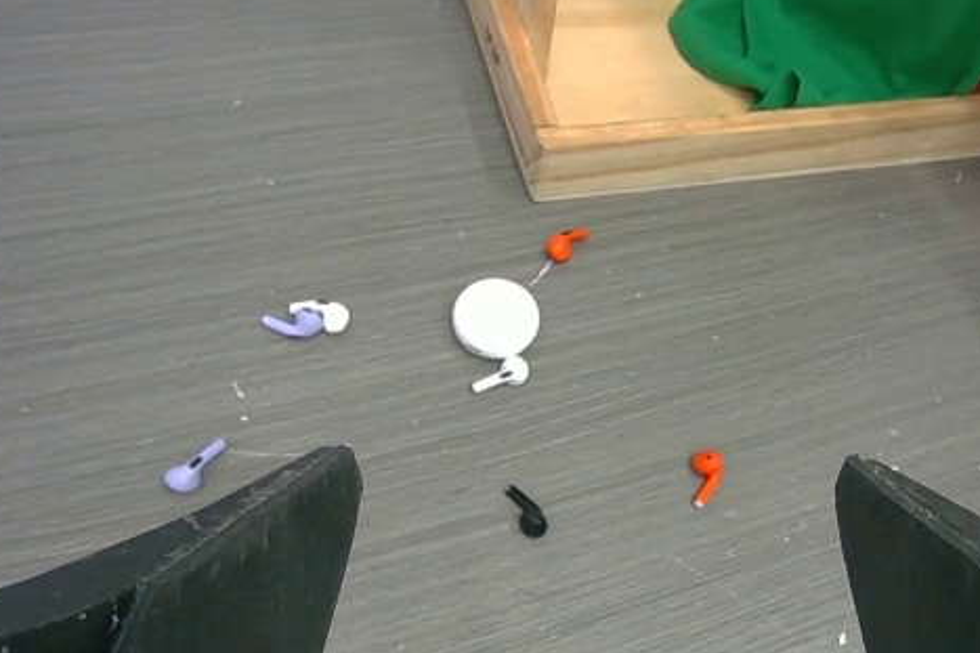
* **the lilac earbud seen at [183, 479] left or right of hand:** left
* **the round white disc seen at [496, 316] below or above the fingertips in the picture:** above
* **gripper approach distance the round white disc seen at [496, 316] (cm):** 23.9
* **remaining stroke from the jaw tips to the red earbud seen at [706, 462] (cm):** 16.9
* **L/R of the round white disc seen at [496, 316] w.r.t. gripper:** left
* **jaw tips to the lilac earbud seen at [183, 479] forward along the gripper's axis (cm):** 12.9
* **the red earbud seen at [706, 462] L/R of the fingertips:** right
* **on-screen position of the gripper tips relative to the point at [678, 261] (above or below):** below
